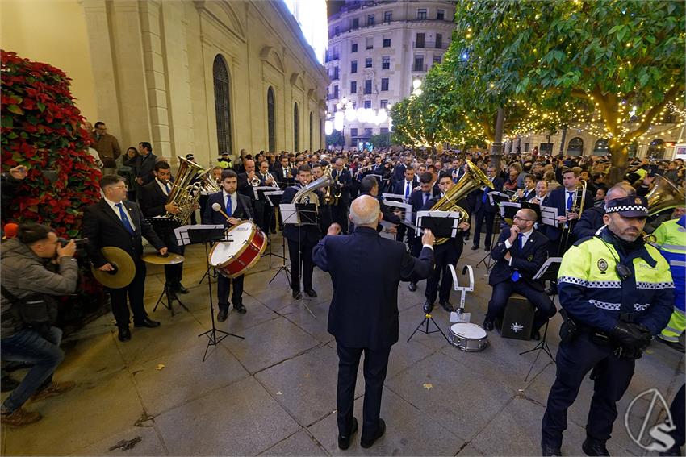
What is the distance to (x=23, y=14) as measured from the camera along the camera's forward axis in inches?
302

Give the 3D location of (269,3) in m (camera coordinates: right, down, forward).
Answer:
(-3.55, -10.82, 15.77)

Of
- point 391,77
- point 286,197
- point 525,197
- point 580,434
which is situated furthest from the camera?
point 391,77

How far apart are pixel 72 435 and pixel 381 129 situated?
6119 centimetres

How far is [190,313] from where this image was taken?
545 cm

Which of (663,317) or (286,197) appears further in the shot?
(286,197)

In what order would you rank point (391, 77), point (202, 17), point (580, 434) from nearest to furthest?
point (580, 434)
point (202, 17)
point (391, 77)

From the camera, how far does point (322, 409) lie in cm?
346

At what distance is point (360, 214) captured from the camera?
2.71 m

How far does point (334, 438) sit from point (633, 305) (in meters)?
2.83

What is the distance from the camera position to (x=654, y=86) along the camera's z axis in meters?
5.18

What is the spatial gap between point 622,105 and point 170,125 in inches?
445

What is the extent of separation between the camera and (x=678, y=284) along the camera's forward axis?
3.84 metres

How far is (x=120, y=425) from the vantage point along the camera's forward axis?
3.23 meters

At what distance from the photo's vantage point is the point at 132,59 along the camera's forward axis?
8203 mm

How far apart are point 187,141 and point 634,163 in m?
20.7

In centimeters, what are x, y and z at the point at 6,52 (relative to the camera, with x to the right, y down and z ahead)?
(-408, -213, 398)

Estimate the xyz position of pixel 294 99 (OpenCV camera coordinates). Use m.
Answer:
(-3.28, -8.82, 22.42)

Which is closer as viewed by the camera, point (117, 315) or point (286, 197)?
point (117, 315)

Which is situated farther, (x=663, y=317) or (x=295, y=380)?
(x=295, y=380)

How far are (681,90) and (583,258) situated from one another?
20.2 feet

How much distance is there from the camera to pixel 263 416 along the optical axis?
3.35m

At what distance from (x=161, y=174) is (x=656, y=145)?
50080 mm
